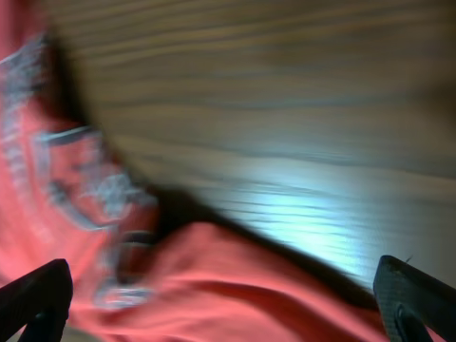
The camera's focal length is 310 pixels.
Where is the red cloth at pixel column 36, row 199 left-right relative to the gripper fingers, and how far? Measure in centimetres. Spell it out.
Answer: Left: fourteen centimetres
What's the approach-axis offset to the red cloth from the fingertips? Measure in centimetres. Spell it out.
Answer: Thirteen centimetres
